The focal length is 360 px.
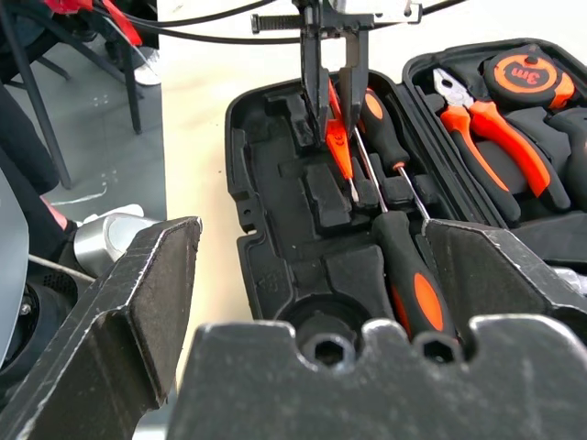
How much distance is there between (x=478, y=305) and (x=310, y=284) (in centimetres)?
14.5

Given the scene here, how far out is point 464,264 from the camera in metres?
0.083

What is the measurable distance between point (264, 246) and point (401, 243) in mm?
83

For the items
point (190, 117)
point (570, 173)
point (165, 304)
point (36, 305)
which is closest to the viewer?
point (165, 304)

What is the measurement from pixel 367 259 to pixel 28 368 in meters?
0.261

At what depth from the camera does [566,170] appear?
242 millimetres

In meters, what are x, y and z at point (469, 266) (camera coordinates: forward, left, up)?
(0.081, -0.040, -0.011)

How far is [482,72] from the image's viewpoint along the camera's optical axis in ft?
1.003

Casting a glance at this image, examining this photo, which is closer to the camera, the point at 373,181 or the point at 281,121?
the point at 373,181

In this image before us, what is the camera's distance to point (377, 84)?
11.90 inches

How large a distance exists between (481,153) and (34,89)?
1.245 meters

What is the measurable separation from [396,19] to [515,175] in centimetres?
13.4

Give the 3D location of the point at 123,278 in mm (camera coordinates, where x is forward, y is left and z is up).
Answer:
(63, 29, -10)

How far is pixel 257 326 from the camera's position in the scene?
5.2 centimetres

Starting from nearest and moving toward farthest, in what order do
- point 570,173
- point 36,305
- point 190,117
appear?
point 570,173, point 36,305, point 190,117

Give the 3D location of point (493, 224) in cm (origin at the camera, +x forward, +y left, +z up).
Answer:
(22.0, -12.3, -0.3)

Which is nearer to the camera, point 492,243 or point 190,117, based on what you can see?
point 492,243

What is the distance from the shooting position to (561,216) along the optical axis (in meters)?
0.223

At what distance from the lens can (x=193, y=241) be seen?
0.318 feet

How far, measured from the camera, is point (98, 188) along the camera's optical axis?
1.223 m

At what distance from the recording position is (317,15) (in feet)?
0.757

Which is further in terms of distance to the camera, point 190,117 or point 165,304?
point 190,117
